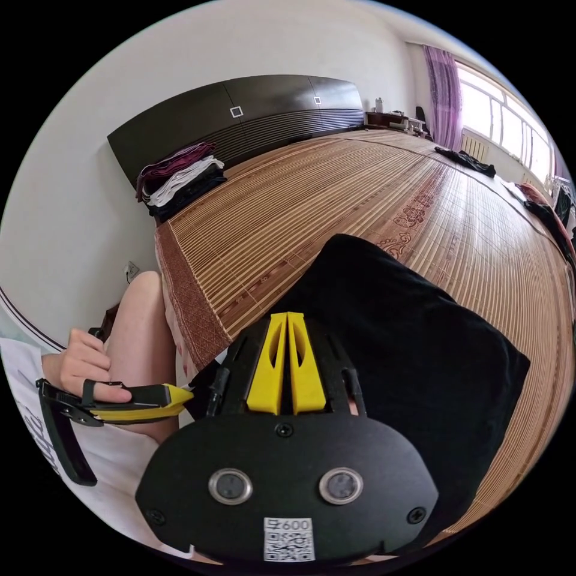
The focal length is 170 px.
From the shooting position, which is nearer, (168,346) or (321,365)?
(321,365)

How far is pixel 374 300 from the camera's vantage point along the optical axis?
207 mm

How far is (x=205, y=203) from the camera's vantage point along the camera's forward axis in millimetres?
564

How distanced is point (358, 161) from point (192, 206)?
726mm

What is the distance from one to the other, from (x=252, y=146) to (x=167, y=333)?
4.639 feet

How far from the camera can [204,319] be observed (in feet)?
0.907

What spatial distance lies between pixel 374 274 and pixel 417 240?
171 millimetres

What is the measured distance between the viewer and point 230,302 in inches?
11.15

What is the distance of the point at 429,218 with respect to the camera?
11.68 inches

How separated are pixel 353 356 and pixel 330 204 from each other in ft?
1.191

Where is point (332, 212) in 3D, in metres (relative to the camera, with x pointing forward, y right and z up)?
(0.365, 0.113, 0.194)

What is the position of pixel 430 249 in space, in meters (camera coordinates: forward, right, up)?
(0.255, 0.288, 0.090)

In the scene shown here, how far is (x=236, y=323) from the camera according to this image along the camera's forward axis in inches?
10.22

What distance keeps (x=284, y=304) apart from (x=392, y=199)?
412 millimetres

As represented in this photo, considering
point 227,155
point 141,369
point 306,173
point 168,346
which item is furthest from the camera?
point 227,155

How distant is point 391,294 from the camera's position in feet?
0.665

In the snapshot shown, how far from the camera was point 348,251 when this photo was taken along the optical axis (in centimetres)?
24.4

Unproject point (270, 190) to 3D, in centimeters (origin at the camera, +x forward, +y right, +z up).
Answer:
(49.7, -4.9, 34.3)

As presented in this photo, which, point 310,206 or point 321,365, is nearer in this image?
point 321,365

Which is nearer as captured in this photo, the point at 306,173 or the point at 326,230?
the point at 326,230

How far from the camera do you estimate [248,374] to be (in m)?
0.069

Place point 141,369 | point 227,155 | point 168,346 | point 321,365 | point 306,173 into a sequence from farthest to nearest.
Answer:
point 227,155, point 306,173, point 168,346, point 141,369, point 321,365

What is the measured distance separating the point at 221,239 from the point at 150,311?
26.2cm
